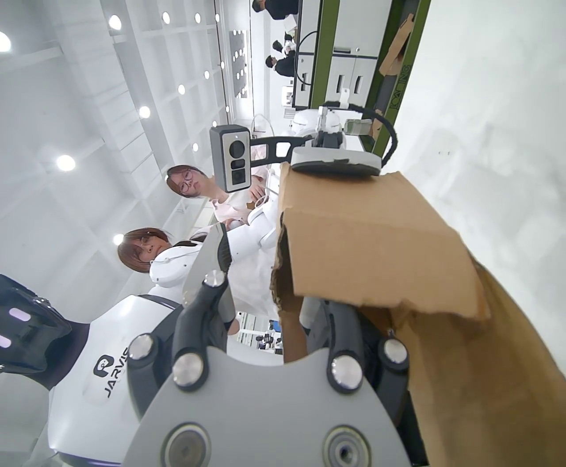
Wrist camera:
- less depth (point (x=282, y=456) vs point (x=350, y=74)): point (x=282, y=456)
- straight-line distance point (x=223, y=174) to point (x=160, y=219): 5.3 meters
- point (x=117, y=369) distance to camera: 0.3 meters
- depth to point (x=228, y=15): 5.3 meters
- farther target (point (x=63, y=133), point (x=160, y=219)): point (x=160, y=219)
